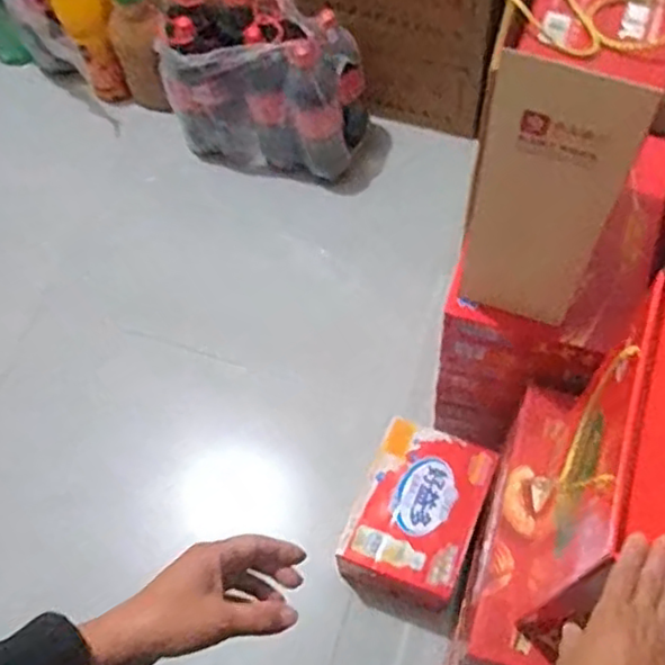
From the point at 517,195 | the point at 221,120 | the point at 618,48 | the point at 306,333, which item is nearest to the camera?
the point at 618,48

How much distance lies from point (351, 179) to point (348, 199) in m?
0.06

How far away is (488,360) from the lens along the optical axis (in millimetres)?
1116

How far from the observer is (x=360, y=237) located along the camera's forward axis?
1848 millimetres

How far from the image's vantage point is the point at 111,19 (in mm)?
1758

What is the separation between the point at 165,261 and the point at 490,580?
1.40m

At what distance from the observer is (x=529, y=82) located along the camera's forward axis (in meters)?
0.71

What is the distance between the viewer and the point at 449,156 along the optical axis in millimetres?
1750

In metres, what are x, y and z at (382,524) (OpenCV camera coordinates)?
(0.082, 0.321, 1.222)

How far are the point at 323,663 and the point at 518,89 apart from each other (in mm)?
1056

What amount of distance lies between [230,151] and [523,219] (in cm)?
108.2

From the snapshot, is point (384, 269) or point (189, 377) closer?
point (384, 269)

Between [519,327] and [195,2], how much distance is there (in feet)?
3.46

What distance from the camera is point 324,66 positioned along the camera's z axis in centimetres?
157.9

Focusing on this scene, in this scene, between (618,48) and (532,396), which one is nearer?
(618,48)

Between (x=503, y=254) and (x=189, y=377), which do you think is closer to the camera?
(x=503, y=254)

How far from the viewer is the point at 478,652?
0.95 metres

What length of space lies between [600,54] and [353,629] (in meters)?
1.05

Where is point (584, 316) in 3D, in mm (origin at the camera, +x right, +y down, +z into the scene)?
(371, -24, 1073)

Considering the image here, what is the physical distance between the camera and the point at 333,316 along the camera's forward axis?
6.282 feet

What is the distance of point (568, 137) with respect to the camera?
0.74 m

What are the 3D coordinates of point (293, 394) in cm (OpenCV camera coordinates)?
(-10.1, 16.6, 199.3)

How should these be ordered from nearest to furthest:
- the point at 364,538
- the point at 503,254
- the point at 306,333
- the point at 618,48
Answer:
the point at 618,48, the point at 503,254, the point at 364,538, the point at 306,333
